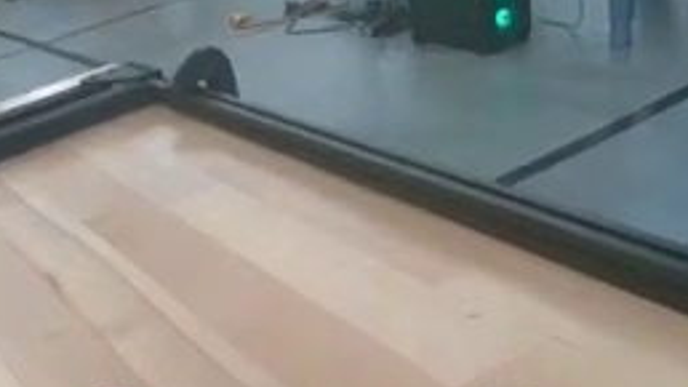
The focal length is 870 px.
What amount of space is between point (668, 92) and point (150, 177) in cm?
211.6

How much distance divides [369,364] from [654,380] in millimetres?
110

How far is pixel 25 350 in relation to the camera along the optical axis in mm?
410

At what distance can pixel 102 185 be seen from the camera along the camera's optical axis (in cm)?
60.8

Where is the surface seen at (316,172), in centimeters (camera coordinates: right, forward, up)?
(-2.0, 56.5, 1.3)

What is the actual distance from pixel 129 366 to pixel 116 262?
11.6 centimetres

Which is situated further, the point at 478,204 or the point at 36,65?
the point at 36,65

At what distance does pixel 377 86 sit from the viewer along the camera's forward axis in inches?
112.41

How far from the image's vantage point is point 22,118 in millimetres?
759

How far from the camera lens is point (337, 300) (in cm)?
41.5

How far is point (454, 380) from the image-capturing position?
34.6cm

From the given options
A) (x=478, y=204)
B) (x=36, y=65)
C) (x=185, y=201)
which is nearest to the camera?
(x=478, y=204)

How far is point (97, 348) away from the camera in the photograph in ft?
1.32

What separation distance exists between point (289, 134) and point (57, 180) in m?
0.18

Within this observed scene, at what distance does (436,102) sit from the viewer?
2.65 meters

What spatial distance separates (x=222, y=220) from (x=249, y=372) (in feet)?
0.54

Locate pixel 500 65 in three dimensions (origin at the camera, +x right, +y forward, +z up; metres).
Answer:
(0.477, 2.868, 0.393)

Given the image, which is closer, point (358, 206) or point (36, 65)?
point (358, 206)

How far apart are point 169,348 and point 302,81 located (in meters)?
2.67

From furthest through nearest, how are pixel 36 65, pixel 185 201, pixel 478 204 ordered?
pixel 36 65 > pixel 185 201 > pixel 478 204

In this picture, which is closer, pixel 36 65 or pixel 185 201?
pixel 185 201

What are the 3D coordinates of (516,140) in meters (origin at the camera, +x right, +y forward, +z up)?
(0.432, 2.323, 0.129)

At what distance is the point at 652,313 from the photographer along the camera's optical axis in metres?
0.37
